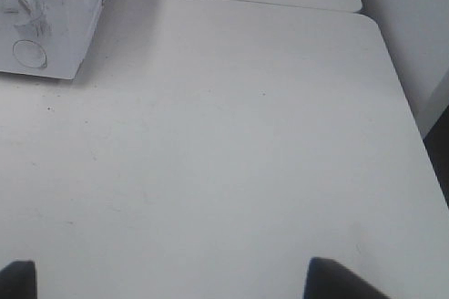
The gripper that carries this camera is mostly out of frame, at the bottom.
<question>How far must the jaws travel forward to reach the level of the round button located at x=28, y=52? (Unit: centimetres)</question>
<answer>40.5 cm.</answer>
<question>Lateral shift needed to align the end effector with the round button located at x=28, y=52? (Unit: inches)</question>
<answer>Left 5.7 in.</answer>
